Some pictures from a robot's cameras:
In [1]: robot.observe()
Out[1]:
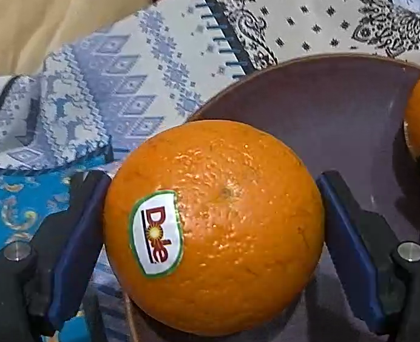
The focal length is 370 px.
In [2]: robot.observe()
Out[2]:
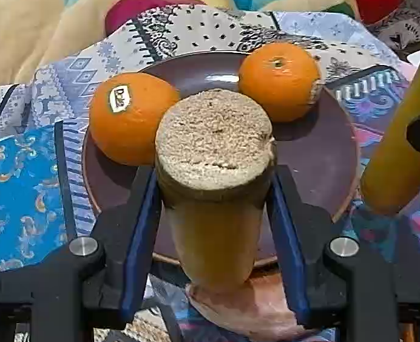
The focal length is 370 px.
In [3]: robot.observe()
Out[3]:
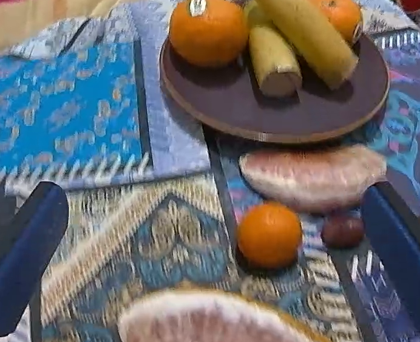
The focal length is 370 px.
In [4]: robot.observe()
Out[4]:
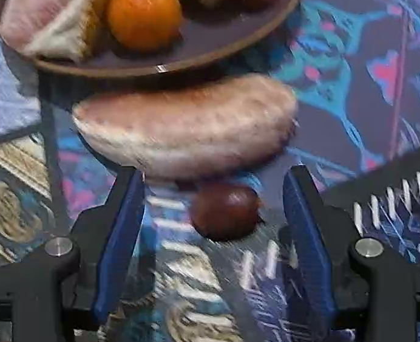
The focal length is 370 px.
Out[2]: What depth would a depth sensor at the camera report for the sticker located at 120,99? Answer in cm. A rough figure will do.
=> I'd say 22 cm.
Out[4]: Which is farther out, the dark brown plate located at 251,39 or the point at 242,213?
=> The dark brown plate located at 251,39, it's more distant.
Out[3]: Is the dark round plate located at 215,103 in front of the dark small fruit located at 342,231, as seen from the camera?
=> No
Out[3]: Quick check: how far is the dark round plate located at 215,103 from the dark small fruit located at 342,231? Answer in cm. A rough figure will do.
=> roughly 13 cm
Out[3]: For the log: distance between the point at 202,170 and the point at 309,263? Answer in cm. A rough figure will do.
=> 10 cm or so.
